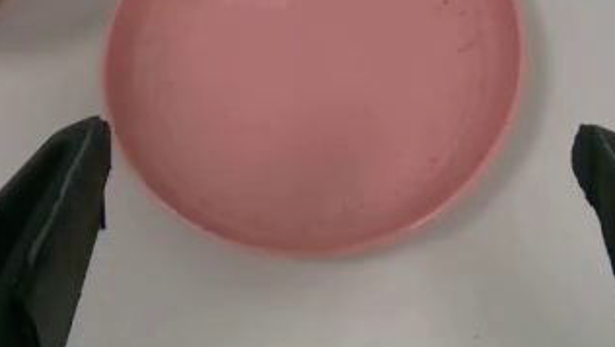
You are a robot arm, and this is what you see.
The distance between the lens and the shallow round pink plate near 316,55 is 12 inches.
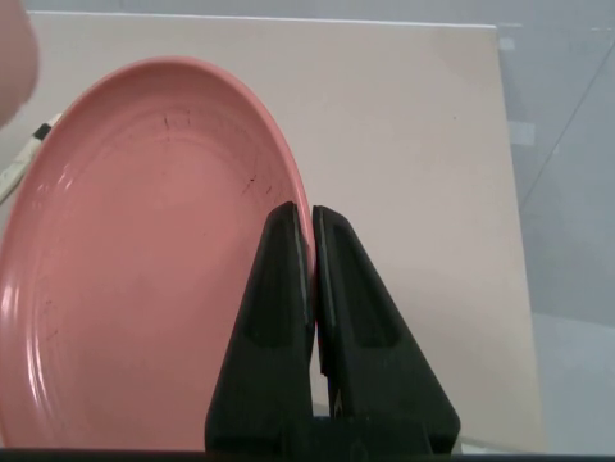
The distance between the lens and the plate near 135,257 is 7 inches.
